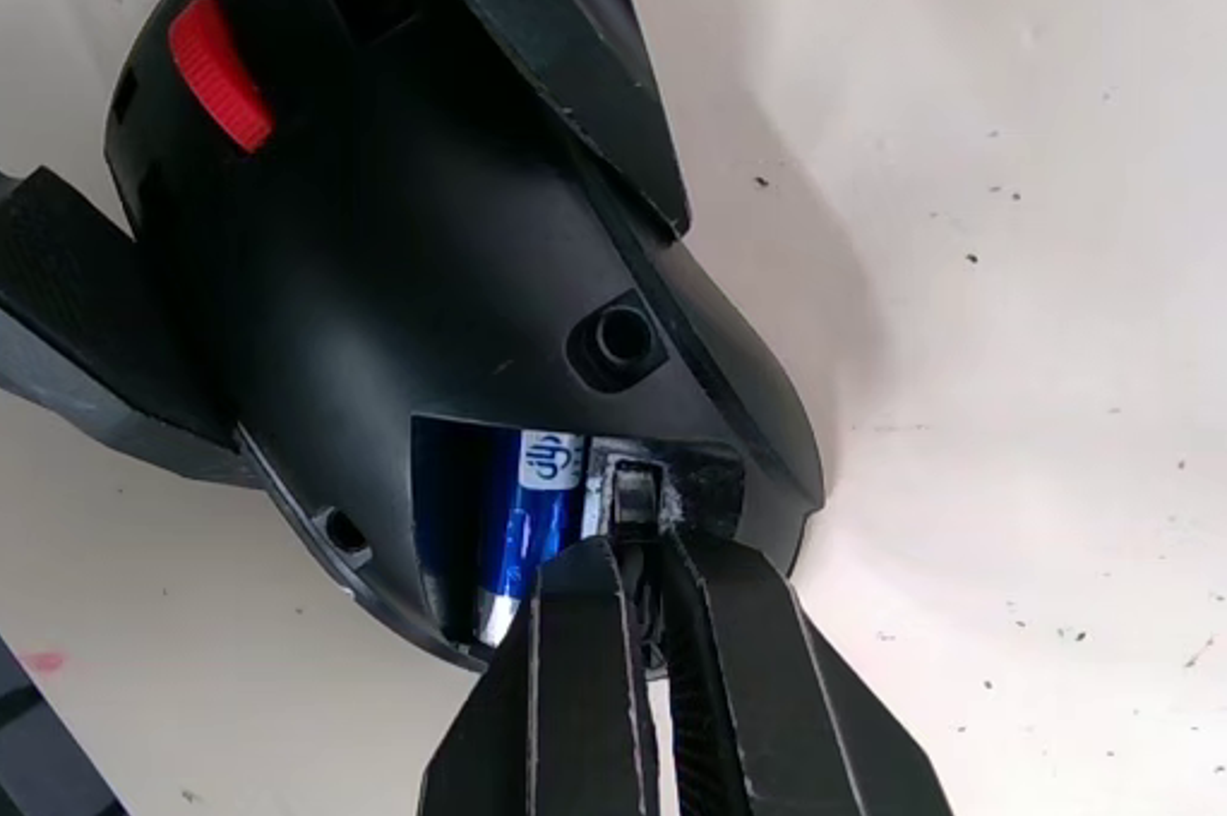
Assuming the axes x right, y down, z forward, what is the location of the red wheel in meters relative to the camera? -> (-0.035, -0.046, 0.099)
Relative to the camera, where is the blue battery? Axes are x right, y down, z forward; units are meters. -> (-0.003, 0.002, 0.109)
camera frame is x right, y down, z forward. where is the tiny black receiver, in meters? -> (0.009, -0.002, 0.103)
